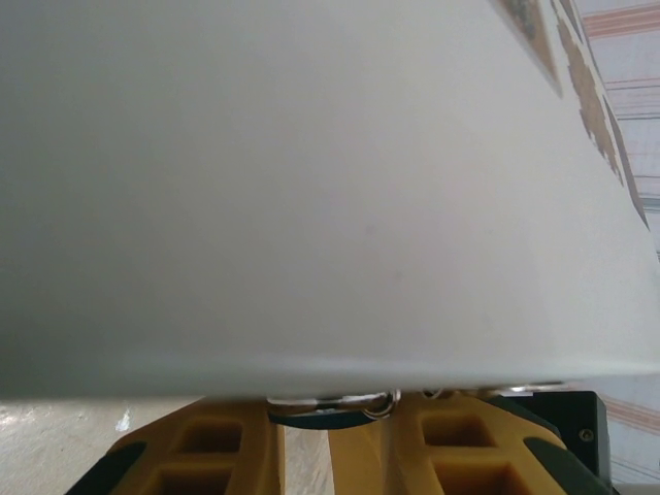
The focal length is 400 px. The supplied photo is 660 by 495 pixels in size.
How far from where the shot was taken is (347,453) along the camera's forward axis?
0.11 m

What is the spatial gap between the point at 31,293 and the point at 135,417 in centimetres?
16.2

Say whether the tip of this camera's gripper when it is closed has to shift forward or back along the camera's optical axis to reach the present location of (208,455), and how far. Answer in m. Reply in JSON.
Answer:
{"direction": "back", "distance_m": 0.034}

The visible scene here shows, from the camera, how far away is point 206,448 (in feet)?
0.23

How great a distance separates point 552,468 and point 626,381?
2.149ft

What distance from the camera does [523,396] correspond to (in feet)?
0.54

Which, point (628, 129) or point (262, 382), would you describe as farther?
point (628, 129)

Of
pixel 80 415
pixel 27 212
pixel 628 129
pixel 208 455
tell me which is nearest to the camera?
pixel 27 212

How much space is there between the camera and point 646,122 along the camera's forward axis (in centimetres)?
50.8

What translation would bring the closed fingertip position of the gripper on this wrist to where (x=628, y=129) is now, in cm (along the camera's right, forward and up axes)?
(39.5, 42.6, 18.5)

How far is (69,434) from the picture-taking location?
0.15m

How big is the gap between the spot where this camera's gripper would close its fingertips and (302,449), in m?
0.22

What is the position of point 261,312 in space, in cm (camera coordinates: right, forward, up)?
(-0.7, 4.7, -0.8)

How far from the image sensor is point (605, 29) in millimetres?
518

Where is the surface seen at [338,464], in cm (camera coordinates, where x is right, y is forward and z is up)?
(0.4, 11.7, -6.5)

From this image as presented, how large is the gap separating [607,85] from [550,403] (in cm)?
54.0

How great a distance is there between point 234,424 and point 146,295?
3.9cm

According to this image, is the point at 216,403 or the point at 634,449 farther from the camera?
the point at 634,449

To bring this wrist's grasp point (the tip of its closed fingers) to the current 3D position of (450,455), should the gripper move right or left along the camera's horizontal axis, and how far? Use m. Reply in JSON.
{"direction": "right", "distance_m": 0.018}

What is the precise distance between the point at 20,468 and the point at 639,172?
0.67 metres

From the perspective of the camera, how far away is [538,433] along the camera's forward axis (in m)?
0.06

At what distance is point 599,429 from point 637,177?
51.3 centimetres

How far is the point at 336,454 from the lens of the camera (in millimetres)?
117

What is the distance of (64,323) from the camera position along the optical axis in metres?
0.04

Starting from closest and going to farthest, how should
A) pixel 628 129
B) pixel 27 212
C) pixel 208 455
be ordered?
pixel 27 212, pixel 208 455, pixel 628 129

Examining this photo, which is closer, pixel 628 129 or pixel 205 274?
pixel 205 274

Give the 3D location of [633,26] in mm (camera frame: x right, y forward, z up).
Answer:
(387, 501, 275)
